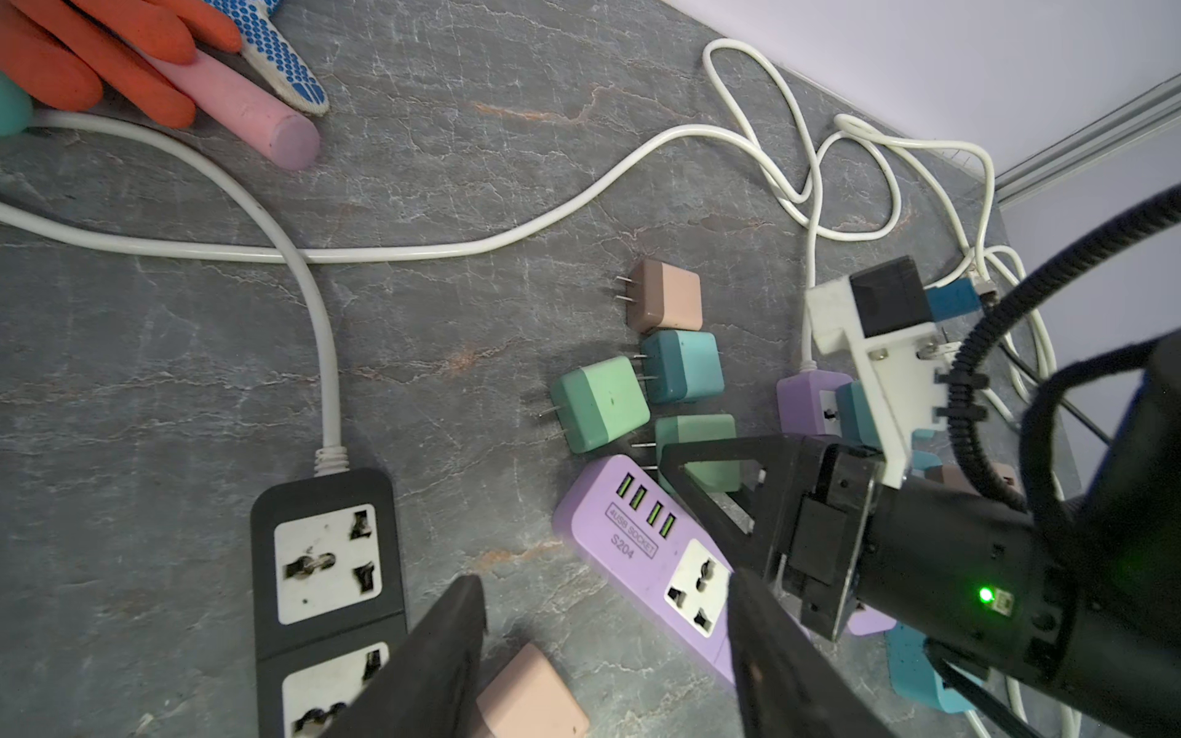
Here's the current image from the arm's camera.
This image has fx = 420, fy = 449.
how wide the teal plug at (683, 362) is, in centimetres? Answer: about 5.0 cm
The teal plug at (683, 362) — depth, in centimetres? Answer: about 26.0 cm
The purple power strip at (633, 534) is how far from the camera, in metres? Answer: about 0.214 m
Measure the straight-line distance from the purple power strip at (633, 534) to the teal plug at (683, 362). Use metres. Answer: about 0.101 m
